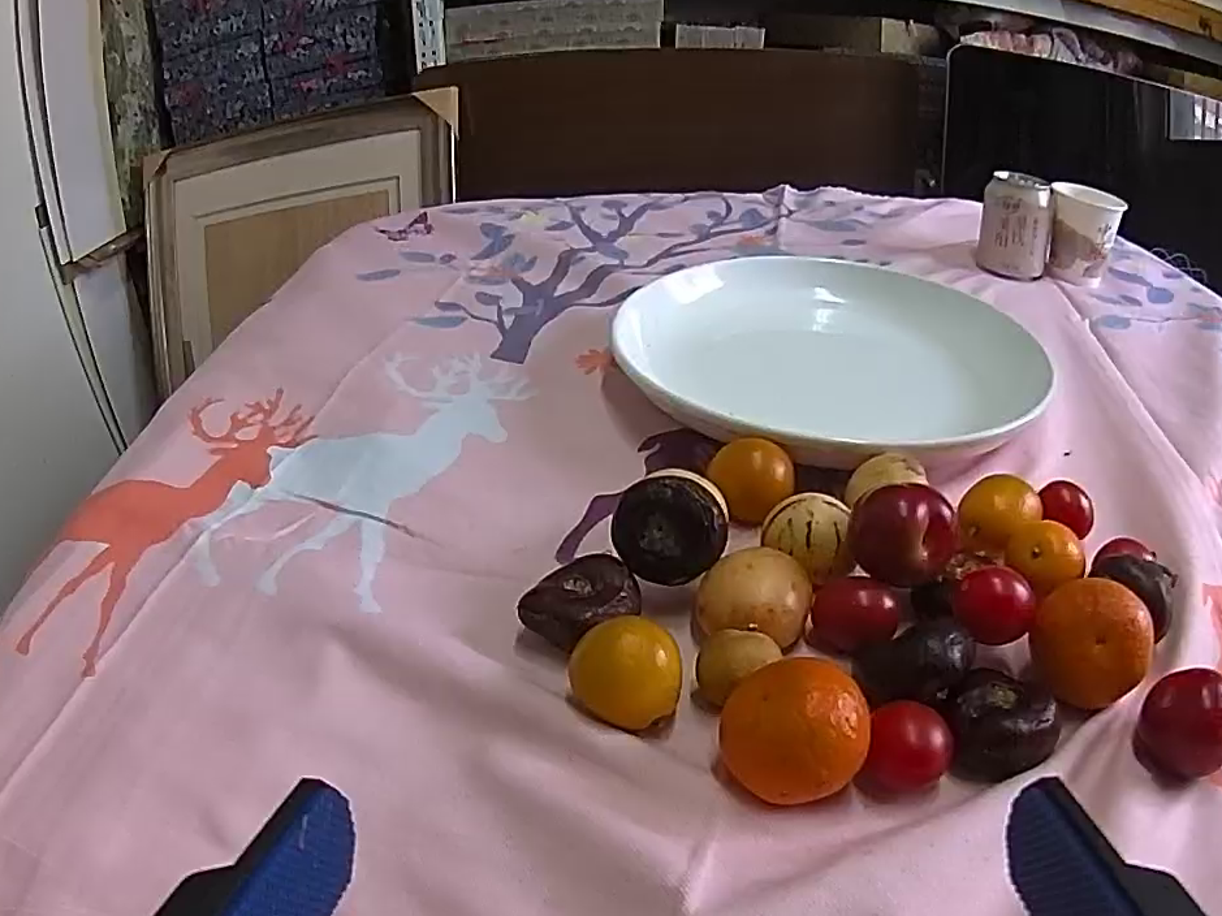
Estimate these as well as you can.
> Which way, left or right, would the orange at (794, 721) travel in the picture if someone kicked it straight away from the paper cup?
left
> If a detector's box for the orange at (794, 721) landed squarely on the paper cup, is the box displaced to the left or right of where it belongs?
right
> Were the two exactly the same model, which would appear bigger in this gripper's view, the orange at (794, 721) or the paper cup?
the orange
